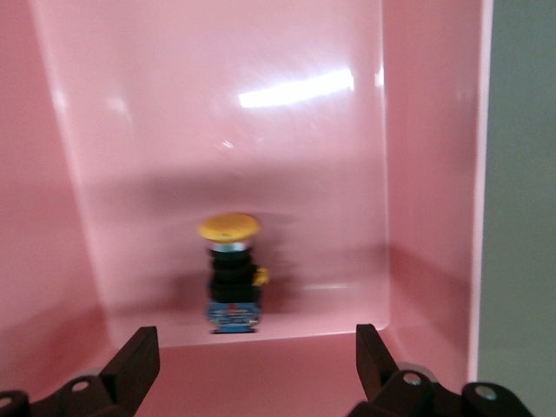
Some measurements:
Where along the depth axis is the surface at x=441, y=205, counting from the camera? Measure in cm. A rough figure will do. About 17 centimetres.
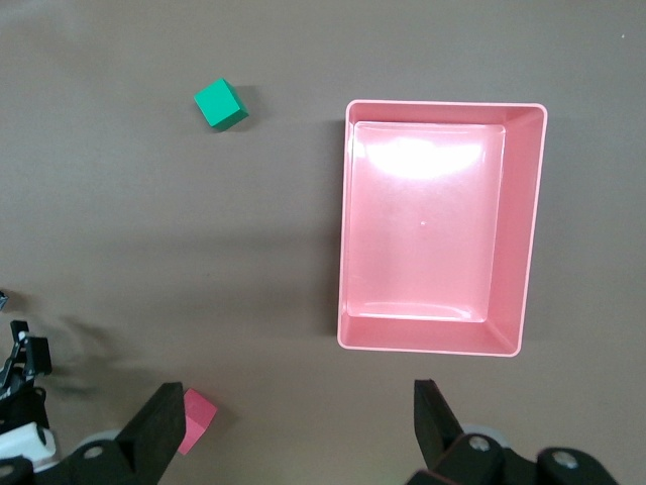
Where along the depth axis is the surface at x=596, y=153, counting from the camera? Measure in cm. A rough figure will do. About 56 centimetres.
